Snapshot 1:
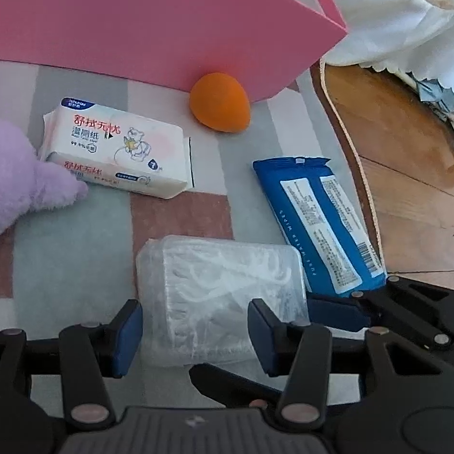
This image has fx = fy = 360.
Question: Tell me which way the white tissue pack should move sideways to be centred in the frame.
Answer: right

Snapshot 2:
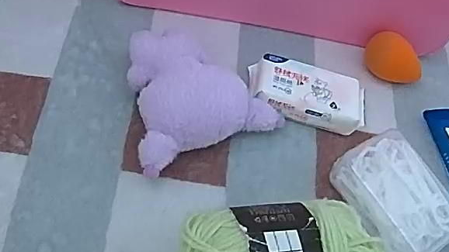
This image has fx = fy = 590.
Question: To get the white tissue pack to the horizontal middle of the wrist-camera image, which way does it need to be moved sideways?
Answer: left

